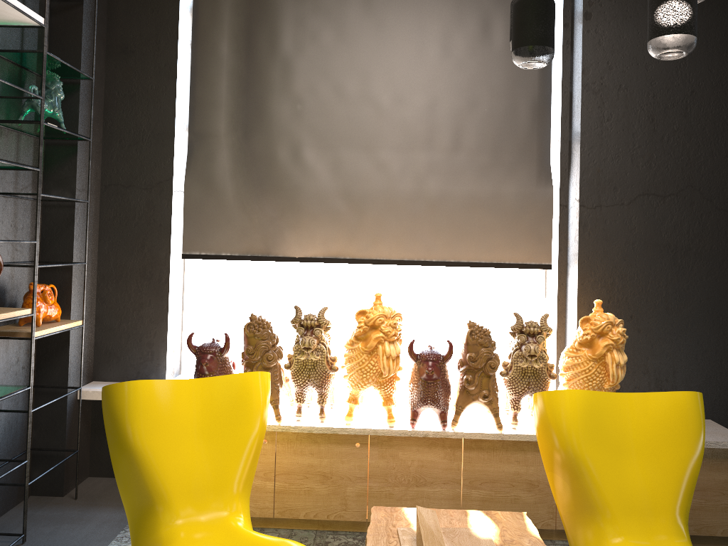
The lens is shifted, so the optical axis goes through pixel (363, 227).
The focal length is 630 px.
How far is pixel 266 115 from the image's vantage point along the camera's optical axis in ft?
12.2

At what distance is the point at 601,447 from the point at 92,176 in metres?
3.00

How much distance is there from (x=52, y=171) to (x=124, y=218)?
476mm

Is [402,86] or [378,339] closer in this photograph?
[378,339]

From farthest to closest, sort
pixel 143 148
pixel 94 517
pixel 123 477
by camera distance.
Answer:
pixel 143 148 → pixel 94 517 → pixel 123 477

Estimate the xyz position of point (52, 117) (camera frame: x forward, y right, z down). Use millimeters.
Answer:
(3271, -1622, -571)

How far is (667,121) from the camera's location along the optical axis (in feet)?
11.3

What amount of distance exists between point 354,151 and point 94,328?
1864 mm

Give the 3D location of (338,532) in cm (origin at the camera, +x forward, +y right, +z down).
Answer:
(307, -12, 149)

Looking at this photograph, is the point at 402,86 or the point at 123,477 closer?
the point at 123,477

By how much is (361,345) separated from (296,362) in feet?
1.15

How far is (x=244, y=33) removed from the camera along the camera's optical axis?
12.4 ft

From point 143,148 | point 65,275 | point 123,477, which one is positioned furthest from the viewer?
point 143,148

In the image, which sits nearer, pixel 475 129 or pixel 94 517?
pixel 94 517

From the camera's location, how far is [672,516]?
226cm

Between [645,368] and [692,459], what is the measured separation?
115cm

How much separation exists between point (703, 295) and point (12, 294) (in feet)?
12.0

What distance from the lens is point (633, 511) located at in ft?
7.45

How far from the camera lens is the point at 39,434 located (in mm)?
3429

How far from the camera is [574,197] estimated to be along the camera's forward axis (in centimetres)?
355

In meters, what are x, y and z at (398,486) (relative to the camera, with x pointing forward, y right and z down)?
(3.05, 0.17, 1.26)

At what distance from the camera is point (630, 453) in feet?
7.75

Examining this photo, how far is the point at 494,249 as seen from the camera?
3681 mm
